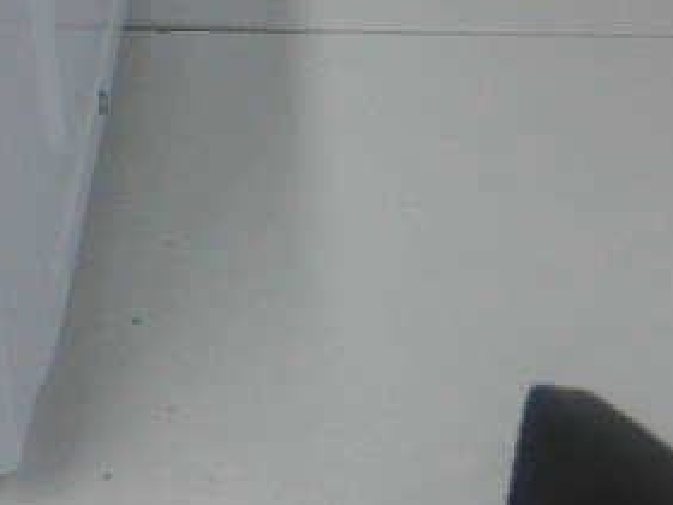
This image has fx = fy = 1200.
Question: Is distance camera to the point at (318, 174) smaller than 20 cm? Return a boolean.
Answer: false

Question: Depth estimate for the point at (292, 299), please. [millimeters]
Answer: approx. 390 mm

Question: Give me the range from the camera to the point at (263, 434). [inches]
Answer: approx. 13.7 in

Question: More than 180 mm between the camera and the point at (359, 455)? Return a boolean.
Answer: true

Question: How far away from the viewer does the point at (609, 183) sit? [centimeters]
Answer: approx. 44.9 cm

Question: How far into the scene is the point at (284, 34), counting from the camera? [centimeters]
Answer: approx. 51.5 cm

